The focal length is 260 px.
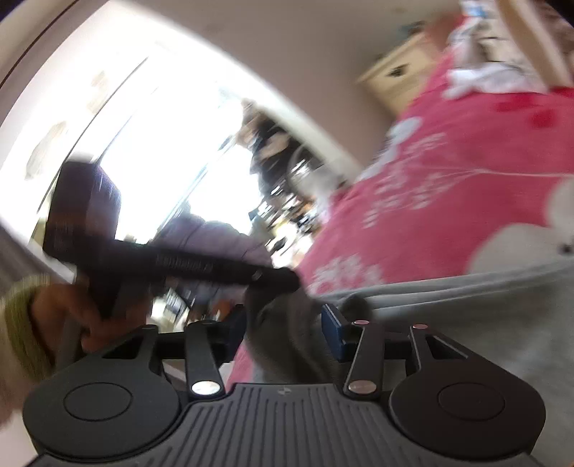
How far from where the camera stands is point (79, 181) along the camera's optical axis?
0.129 m

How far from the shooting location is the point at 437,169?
29.9 cm

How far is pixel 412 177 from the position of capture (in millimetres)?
338

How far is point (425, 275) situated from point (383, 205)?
16.1 cm

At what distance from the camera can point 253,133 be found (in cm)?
166.2

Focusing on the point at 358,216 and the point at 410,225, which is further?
the point at 358,216

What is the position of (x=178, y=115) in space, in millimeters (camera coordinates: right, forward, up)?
(-1164, 2560, 1440)

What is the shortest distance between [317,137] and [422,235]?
1337 millimetres

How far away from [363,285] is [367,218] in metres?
0.124

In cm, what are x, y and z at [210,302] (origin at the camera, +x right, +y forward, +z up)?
(-28.9, 101.9, -21.9)

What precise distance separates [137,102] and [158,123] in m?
0.387

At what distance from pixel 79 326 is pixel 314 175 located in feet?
5.098

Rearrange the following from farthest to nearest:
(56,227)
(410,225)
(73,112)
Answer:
(73,112), (410,225), (56,227)

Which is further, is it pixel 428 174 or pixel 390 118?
pixel 390 118

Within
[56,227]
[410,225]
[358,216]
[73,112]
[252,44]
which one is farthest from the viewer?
[73,112]

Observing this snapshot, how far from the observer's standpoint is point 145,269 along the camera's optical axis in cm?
13.4

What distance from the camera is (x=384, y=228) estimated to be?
1.067 feet

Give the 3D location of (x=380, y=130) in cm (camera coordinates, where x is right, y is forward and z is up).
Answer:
(55.8, 139.2, 67.2)

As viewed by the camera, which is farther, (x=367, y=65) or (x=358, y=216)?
(x=367, y=65)

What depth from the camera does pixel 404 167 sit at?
0.373 metres

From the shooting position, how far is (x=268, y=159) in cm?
171.5

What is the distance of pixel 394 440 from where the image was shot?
1.52 inches

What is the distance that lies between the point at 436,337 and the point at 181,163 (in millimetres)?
3008
